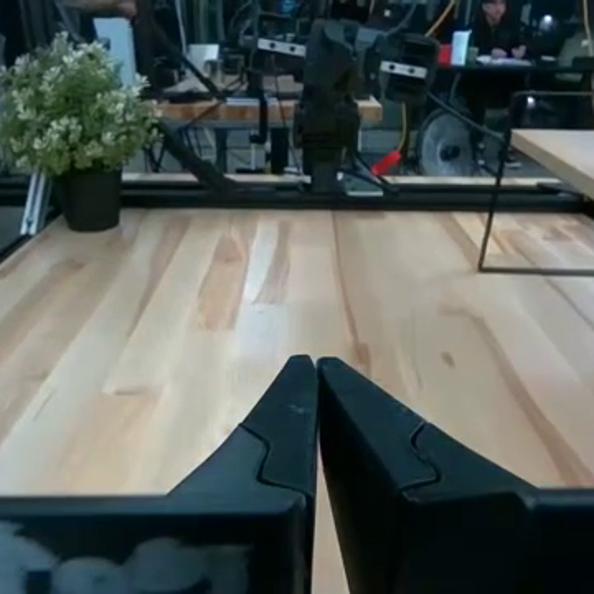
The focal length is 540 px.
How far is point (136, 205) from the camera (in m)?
0.77
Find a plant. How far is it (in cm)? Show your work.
Location: (73, 121)
Endpoints: (63, 172), (78, 44)
Size in the image = √((78 − 63)² + (172 − 44)²) = 129 px
Real size ≈ 14.7 cm
Depth = focal length × real size / size in the image = 540 × 14.7 / 129 = 61.5 cm
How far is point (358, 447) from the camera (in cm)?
7.7
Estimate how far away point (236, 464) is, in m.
0.06
